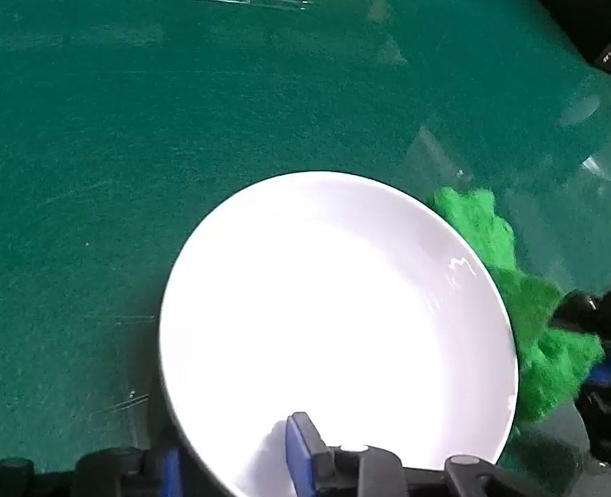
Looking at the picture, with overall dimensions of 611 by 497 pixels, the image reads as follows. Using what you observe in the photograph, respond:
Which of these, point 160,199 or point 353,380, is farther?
point 160,199

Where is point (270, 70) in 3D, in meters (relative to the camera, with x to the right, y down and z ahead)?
(-0.017, -0.098, 0.269)

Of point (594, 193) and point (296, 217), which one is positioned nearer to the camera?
point (296, 217)

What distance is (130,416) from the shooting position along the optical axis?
16.0cm

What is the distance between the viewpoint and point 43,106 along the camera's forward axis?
213 mm

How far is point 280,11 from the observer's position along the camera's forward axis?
0.996 ft

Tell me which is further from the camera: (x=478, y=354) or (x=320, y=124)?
(x=320, y=124)

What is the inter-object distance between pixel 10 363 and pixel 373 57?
0.873 feet

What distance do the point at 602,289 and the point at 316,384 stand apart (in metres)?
0.22

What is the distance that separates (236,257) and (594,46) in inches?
18.46

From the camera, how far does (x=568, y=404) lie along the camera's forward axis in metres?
0.22

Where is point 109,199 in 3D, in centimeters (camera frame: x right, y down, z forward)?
(-8.0, -2.2, 19.9)

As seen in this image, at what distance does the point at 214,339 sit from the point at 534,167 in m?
0.25

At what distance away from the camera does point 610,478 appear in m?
0.21

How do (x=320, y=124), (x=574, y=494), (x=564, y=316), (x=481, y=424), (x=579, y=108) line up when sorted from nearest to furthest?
(x=481, y=424)
(x=564, y=316)
(x=574, y=494)
(x=320, y=124)
(x=579, y=108)

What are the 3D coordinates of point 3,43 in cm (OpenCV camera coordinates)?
(-15.8, -11.8, 22.7)

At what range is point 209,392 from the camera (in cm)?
13.8

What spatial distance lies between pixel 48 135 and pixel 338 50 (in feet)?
0.58

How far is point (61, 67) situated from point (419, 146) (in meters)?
0.19

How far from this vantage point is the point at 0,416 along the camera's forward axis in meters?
0.14

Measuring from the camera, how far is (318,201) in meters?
0.17

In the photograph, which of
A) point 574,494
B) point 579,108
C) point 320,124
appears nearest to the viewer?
point 574,494

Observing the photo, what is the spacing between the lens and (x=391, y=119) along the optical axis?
280 millimetres
